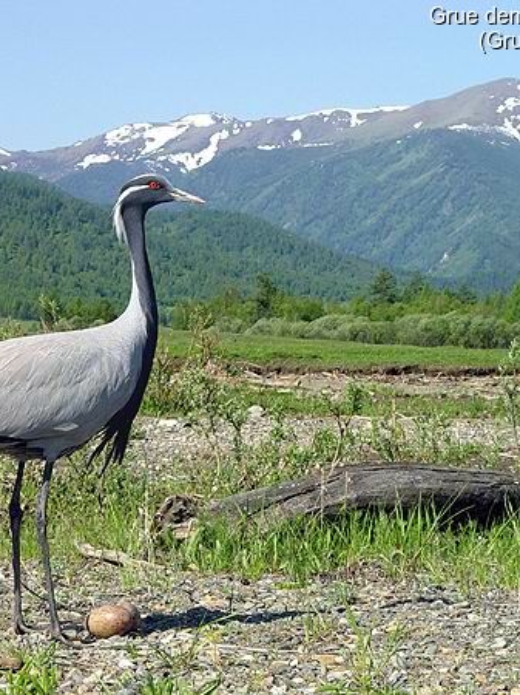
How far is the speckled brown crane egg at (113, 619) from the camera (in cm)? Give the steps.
Edge pixels: (85, 624), (140, 614)
Physical span ≈ 29.1 cm
Span in the image = sqrt((140 - 85)^2 + (624 - 614)^2) = 56 px
Focal length ≈ 1270 px
Distance from the camera = focal length * physical span / span in the image = 1270 * 29.1 / 56 = 659.9 cm
